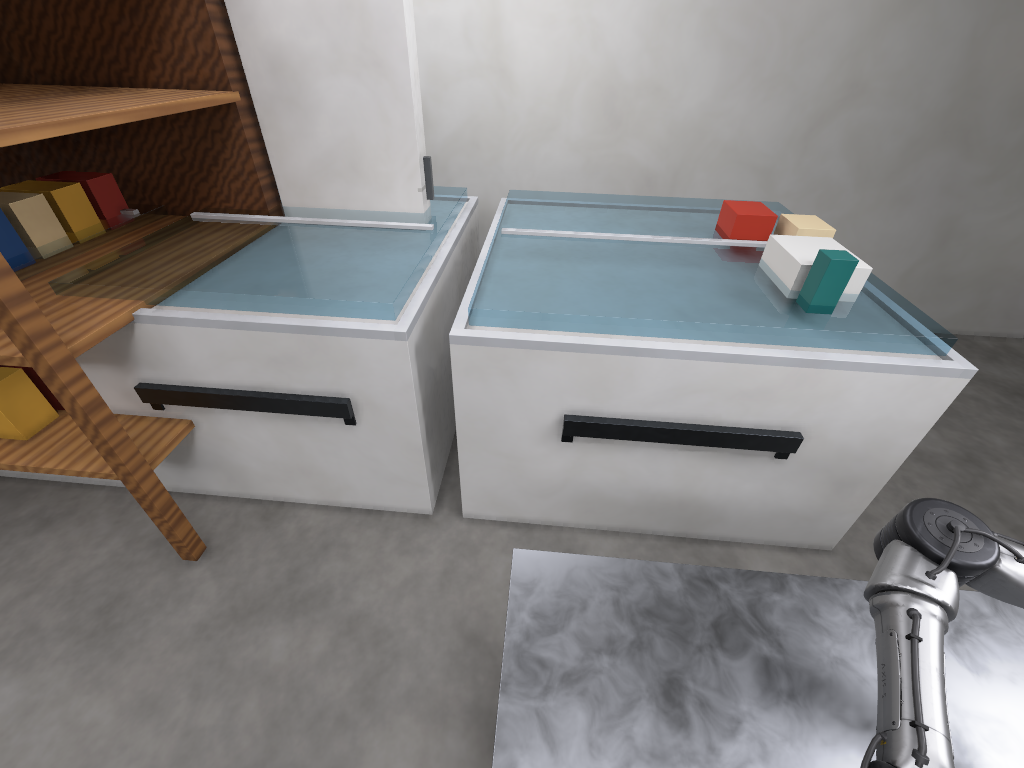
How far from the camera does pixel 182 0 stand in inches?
62.91

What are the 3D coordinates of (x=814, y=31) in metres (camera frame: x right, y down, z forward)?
(1.529, -1.782, 2.264)

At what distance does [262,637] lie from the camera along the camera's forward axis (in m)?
1.500

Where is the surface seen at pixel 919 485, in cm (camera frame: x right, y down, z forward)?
(189.2, 47.1, 207.9)

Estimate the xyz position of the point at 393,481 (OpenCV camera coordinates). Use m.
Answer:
(-0.472, 0.388, 1.783)

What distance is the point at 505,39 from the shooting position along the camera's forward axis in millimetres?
2396

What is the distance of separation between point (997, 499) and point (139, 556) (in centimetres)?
364.1

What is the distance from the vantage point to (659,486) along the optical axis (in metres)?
1.661

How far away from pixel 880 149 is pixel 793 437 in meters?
2.228

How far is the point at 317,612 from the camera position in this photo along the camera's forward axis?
1568 millimetres

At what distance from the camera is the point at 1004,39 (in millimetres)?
2219

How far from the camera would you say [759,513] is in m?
1.703

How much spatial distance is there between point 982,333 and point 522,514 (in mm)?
3646

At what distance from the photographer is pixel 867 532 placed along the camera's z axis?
1.873 meters

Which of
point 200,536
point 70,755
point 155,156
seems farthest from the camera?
point 155,156

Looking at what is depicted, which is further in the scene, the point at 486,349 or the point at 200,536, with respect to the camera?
the point at 200,536

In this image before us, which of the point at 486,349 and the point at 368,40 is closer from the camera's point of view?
the point at 486,349

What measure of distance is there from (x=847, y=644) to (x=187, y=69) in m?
2.645

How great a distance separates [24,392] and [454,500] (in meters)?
1.567

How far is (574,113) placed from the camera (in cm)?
257.3

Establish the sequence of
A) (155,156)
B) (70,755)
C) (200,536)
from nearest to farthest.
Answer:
1. (70,755)
2. (200,536)
3. (155,156)

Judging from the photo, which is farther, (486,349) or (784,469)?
(784,469)

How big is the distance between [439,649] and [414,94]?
2.069 meters
